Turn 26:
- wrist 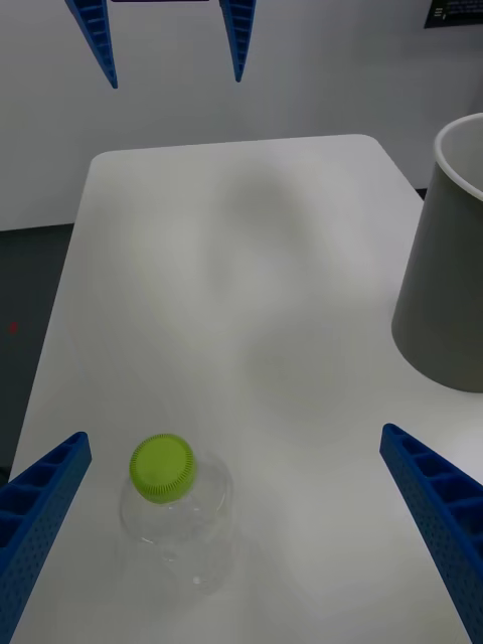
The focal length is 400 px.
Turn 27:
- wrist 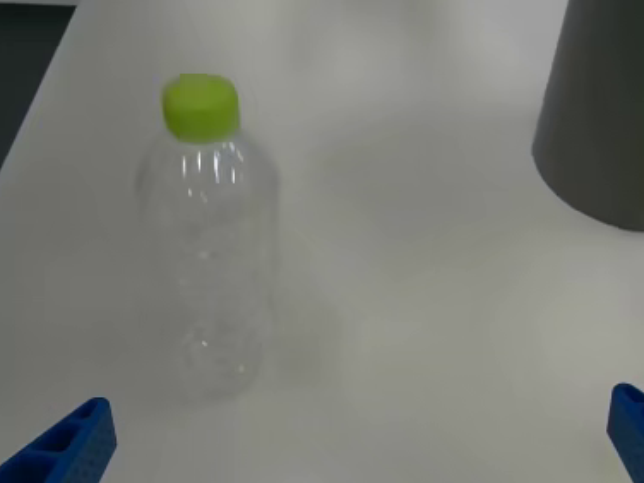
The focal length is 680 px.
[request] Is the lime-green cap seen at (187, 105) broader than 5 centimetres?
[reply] no
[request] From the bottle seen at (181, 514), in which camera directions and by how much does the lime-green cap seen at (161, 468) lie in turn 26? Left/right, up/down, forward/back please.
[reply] left by 0.7 centimetres / up by 2.7 centimetres / back by 1.3 centimetres
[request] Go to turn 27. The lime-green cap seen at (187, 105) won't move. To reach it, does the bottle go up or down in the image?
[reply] up
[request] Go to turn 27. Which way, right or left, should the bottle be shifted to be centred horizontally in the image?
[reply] right
